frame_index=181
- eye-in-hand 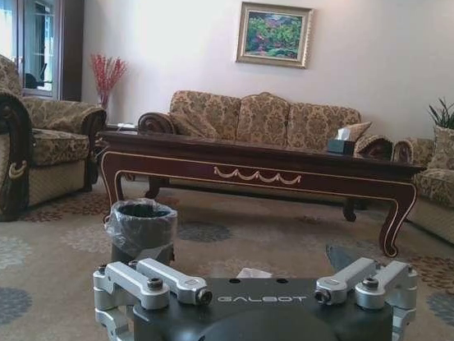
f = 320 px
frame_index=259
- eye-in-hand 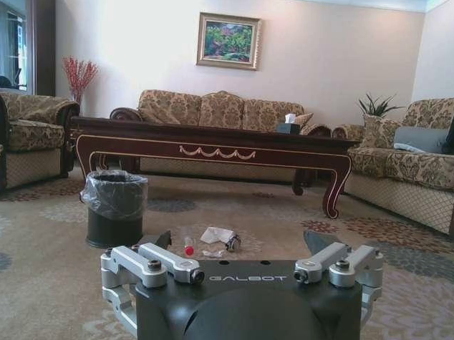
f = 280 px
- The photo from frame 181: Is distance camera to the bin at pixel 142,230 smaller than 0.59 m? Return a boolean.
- False
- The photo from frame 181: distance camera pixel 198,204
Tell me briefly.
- Somewhere near 2.42 m.
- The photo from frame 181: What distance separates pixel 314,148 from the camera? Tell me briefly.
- About 3.20 m from the camera.
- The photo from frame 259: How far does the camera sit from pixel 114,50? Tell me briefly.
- Estimated at 3.51 m.
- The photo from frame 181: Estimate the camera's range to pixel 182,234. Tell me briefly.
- Around 1.72 m.
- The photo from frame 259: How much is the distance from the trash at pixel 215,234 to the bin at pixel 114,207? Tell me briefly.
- I get 0.44 m.
